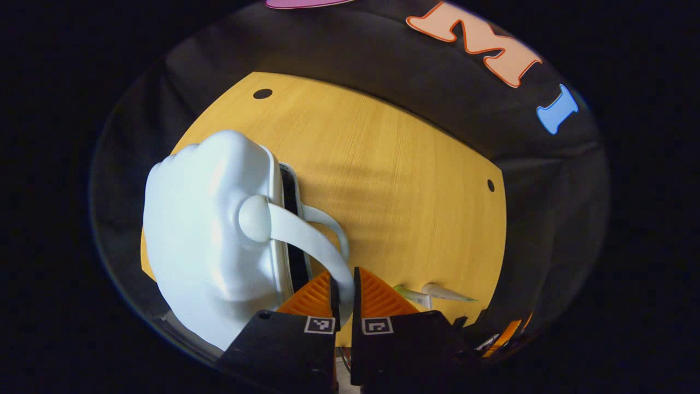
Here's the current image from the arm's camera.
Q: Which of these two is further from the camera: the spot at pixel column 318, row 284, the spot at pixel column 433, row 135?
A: the spot at pixel column 433, row 135
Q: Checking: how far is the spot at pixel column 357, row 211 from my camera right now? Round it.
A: roughly 33 cm
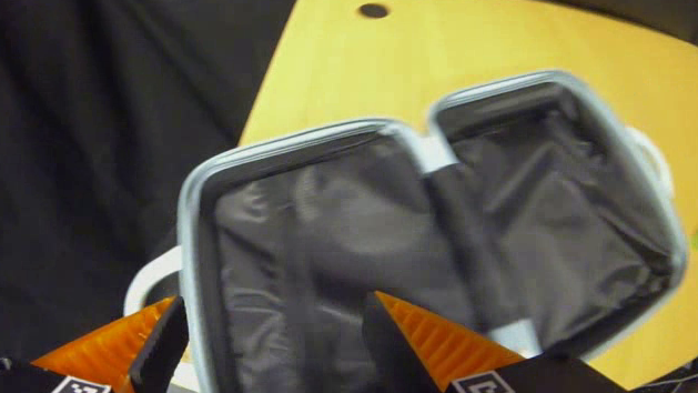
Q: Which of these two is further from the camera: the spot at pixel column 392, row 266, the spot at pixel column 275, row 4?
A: the spot at pixel column 275, row 4
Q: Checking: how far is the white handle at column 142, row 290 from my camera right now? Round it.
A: roughly 25 cm
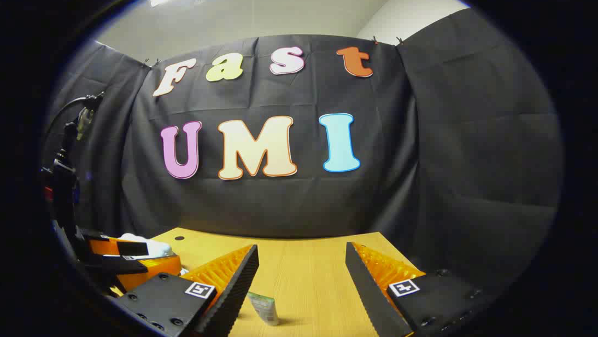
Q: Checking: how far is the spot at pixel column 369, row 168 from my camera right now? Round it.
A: roughly 77 cm
